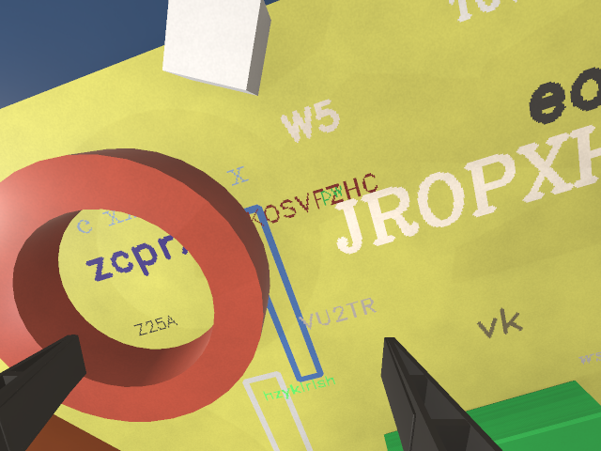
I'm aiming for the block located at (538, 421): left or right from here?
right
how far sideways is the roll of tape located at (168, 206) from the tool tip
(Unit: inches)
0.8 inches left
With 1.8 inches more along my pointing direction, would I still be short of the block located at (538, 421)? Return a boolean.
false
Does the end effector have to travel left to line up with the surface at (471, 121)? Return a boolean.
false
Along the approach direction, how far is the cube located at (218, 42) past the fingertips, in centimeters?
1.0 centimeters
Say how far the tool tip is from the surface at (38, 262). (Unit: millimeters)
90 millimeters
